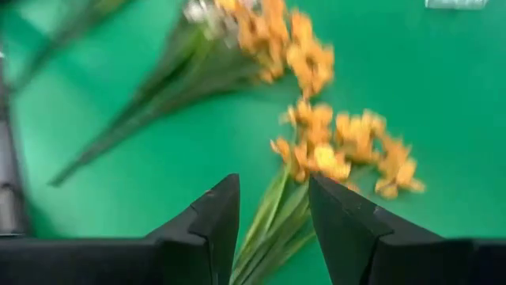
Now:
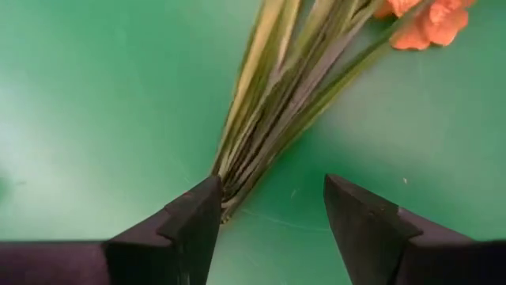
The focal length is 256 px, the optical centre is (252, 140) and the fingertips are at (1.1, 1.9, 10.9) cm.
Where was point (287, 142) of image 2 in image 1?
[272, 267]
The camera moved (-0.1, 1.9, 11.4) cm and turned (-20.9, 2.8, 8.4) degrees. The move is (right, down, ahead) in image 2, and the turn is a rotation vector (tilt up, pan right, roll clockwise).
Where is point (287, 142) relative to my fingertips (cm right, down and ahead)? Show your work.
Same point in image 1: (272, 267)
Lens distortion: small
Without the rotation = (272, 267) rotated by (20.9, -2.8, -8.4) degrees = (268, 162)
Parallax in y = 162 − 142 = 20 px
Pixels from centre = 162 − 140 = 22 px
Depth = (focal length × move down − pixels from centre × move ahead) / parallax = (256 × 1.9 − 22 × 11.4) / 20 = (486.4 − 250.8) / 20 = 235.6 / 20 = 11.8 cm
Right of the camera = (x − centre x) × depth / focal length = (287 − 252) × 11.8 / 256 = 1.6 cm
Down from the camera = (y − centre y) × depth / focal length = (142 − 140) × 11.8 / 256 = 0.1 cm
Offset = (right, down, depth) − fingertips = (1.6, 0.1, 11.8) − (1.1, 1.9, 10.9) = (0.5, -1.8, 0.9) cm
Between the fingers? maybe
